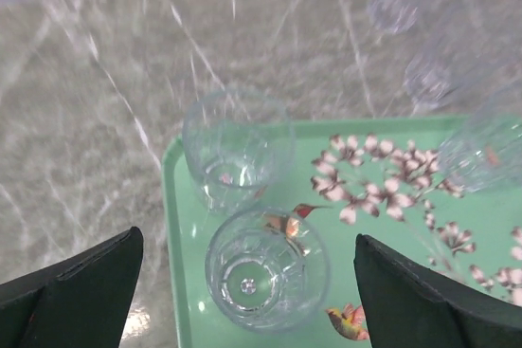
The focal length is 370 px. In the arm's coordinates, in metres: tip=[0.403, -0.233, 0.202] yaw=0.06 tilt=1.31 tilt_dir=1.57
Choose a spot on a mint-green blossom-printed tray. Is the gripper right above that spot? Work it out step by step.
Mint-green blossom-printed tray: at (497, 242)
Where the gripper would land: (208, 304)
Gap right in the image ≈ 0.301 m
Gap up in the image ≈ 0.074 m
Image right, in the arm's axes = (cos(yaw), sin(yaw)) = (cos(0.06), sin(0.06)) = (0.998, 0.060)
Image up, in the arm's axes = (-sin(yaw), cos(yaw)) = (-0.060, 0.998)
Move = gap right × image right + gap up × image up = 0.301 × (0.998, 0.060) + 0.074 × (-0.060, 0.998) = (0.296, 0.092) m
Goal = tip + move = (0.403, -0.233) + (0.296, 0.092) = (0.699, -0.141) m
Length of the move = √(0.296² + 0.092²) = 0.310 m
Lined up (within 0.02 m)? 0.310 ≥ 0.02, so no
